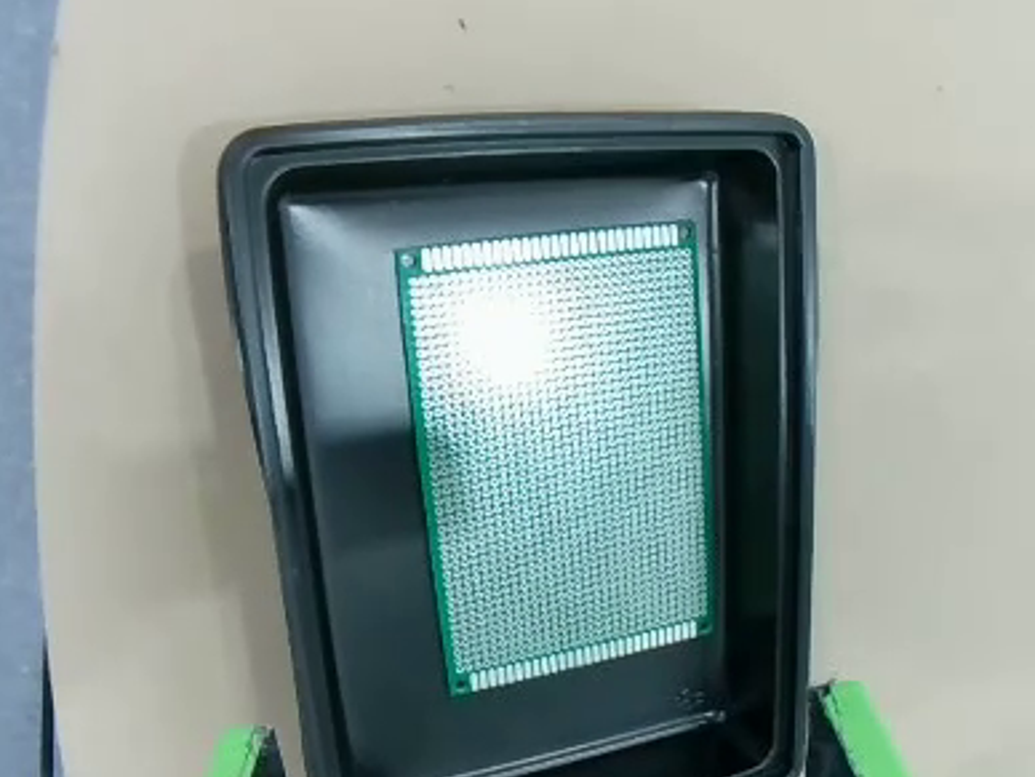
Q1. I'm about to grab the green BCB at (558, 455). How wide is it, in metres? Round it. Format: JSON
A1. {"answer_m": 0.08}

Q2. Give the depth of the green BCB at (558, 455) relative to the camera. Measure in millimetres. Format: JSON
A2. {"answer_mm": 249}

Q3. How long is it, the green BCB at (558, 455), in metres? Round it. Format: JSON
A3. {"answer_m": 0.12}

